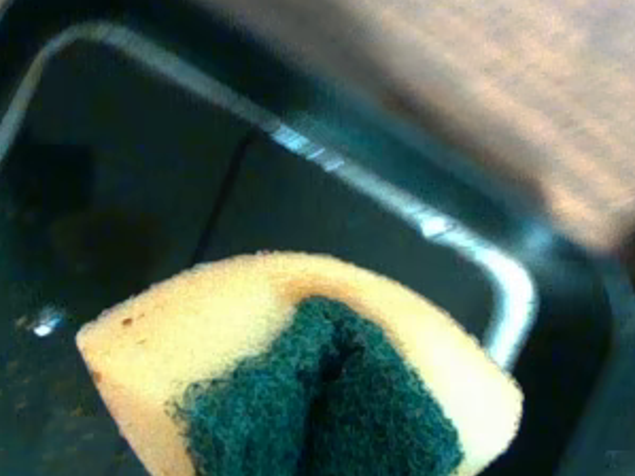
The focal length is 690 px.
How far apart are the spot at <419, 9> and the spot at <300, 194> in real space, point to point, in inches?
About 2.8in
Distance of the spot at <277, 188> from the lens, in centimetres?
About 20.3cm
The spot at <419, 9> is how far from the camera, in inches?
About 8.7in
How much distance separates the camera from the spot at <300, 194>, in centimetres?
About 20.6cm
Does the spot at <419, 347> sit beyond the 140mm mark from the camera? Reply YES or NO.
NO
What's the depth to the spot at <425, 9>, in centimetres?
About 22.3cm
